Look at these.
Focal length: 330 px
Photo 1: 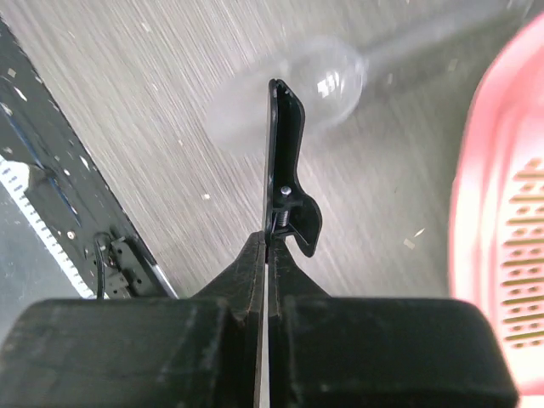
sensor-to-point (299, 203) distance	0.136 m.
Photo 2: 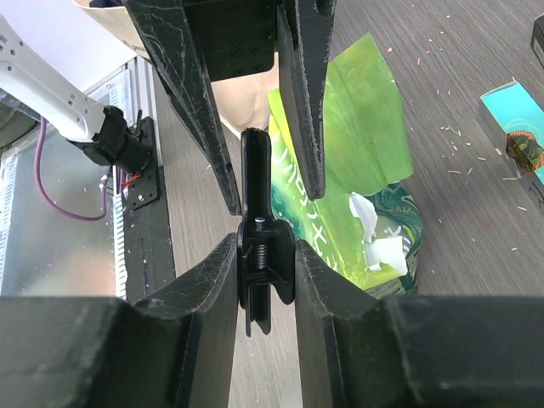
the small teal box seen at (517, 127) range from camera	0.351 m.
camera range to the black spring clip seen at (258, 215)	0.140 m.
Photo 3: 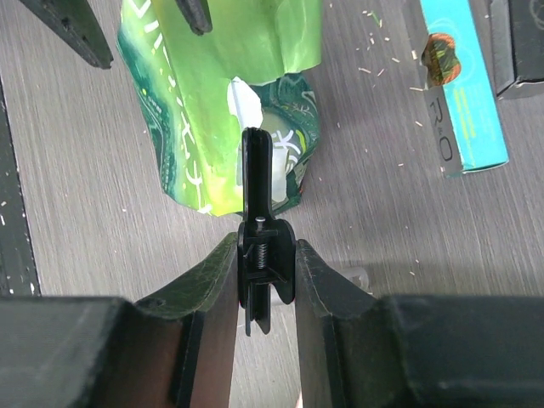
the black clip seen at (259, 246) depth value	0.136 m.
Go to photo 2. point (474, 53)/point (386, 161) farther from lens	Point (474, 53).
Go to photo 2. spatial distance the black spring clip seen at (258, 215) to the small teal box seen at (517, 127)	0.350 m.
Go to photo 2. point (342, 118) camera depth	0.290 m.
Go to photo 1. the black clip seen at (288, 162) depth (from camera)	0.131 m.
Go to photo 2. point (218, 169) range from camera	0.143 m.
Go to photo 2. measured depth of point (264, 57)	0.177 m.
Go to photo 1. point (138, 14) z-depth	0.286 m.
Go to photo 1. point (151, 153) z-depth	0.327 m.
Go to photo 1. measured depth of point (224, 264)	0.351 m.
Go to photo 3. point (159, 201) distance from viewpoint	0.384 m.
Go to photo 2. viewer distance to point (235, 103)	0.495 m.
